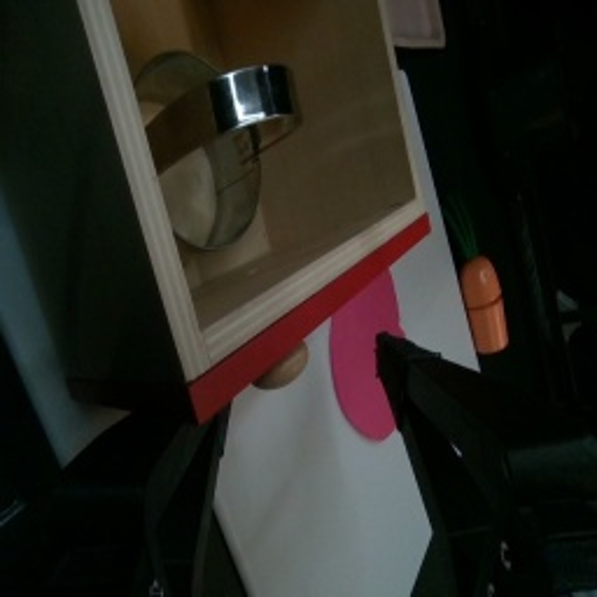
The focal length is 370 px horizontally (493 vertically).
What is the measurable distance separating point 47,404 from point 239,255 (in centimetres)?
8.7

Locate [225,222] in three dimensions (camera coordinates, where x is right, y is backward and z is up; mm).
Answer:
(-31, -153, 24)

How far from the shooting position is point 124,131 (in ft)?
0.231

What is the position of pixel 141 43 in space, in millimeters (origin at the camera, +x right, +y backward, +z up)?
(-68, -154, 82)

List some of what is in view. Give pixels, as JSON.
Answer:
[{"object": "cutter", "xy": [243, 106]}]

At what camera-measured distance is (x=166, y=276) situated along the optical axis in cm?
7.4

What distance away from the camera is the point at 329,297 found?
0.356 ft

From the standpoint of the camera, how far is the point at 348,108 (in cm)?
15.5

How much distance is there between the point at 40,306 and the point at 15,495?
0.153 ft

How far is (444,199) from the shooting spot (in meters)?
0.365

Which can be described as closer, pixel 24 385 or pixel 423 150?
pixel 24 385

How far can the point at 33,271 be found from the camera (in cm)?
12.2

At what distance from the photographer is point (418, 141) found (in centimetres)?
33.0

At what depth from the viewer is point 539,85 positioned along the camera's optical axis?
1.385 ft

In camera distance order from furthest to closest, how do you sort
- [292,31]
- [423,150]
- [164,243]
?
[423,150] → [292,31] → [164,243]

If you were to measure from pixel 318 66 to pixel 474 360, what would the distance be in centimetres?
29.6

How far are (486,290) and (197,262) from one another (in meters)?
0.305

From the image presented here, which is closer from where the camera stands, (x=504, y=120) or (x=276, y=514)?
(x=276, y=514)
